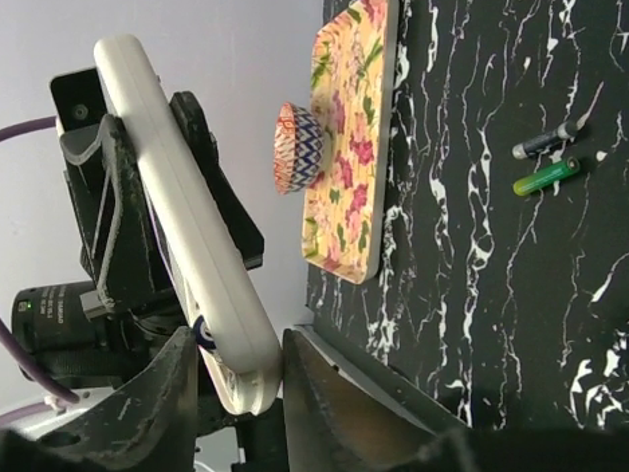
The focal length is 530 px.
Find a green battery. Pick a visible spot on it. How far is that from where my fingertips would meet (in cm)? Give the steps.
Where the fingertips would meet: pixel (244, 343), depth ≈ 14.9 cm
Green battery: pixel (569, 168), depth ≈ 29.4 cm
Ahead = object depth - fingertip depth = 29.4 - 14.9 = 14.5 cm
Right of the fingertips ≈ 18.1 cm
Down from the fingertips ≈ -8.0 cm
Straight-line distance = sqrt(ahead^2 + right^2 + down^2) = sqrt(14.5^2 + 18.1^2 + (-8.0)^2) = 24.5 cm
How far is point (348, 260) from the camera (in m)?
0.609
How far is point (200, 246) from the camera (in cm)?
14.0
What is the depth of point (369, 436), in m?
0.075
